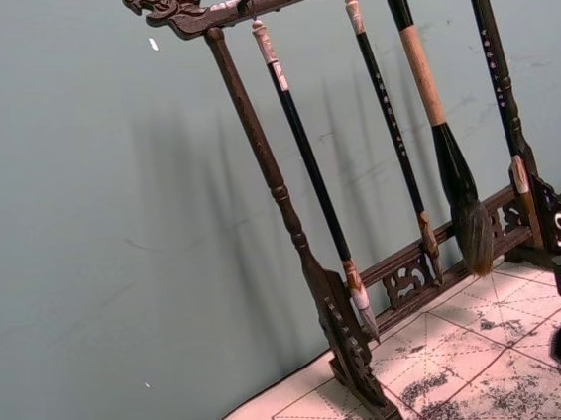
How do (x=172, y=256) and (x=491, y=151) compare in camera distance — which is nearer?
(x=172, y=256)

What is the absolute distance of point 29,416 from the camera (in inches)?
12.84

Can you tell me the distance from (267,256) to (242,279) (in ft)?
0.11

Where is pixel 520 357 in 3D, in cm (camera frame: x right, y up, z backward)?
(16.1, -9.9, -25.9)

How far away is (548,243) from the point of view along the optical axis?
12.87 inches

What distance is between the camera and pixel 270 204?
0.38 m

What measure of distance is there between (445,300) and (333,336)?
125 mm

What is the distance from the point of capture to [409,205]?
43.1 cm

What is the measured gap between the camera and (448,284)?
0.30 meters

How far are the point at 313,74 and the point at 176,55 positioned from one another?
0.13 metres

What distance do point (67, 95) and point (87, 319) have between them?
188mm

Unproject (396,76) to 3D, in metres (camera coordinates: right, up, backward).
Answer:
(0.123, 0.141, -0.413)

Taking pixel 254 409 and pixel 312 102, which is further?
pixel 312 102

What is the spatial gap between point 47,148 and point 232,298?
20.6 cm

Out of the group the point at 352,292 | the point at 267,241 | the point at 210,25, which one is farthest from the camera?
the point at 267,241

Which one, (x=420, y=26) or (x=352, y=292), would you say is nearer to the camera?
(x=352, y=292)

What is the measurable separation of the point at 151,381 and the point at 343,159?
283 mm

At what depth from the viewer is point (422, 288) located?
0.987ft

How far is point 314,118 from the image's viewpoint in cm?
38.7

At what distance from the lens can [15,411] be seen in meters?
0.32

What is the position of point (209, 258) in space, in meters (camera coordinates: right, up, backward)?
(-0.066, -0.045, -0.366)

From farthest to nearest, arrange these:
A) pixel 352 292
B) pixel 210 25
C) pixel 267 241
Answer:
pixel 267 241, pixel 352 292, pixel 210 25

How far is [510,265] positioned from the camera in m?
0.34
